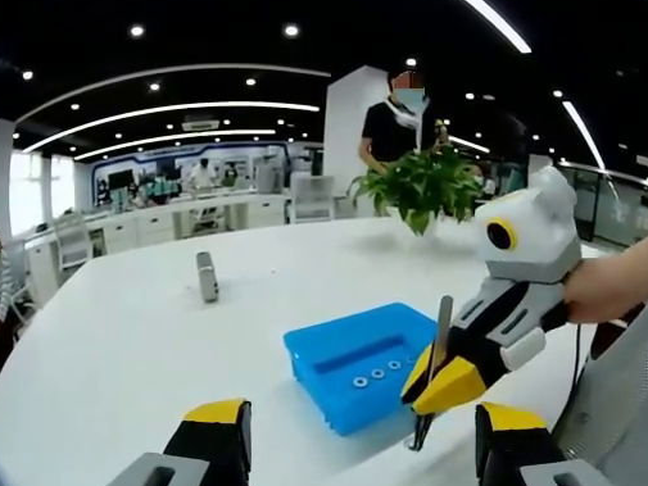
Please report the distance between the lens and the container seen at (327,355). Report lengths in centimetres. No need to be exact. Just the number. 30
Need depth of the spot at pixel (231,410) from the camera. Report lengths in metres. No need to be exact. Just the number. 0.09
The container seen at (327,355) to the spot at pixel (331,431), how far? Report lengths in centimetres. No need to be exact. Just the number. 10
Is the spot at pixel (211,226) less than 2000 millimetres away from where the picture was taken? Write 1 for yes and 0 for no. 0
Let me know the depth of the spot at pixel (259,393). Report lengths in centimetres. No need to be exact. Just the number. 25
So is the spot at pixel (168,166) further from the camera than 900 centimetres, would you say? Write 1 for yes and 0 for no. 0
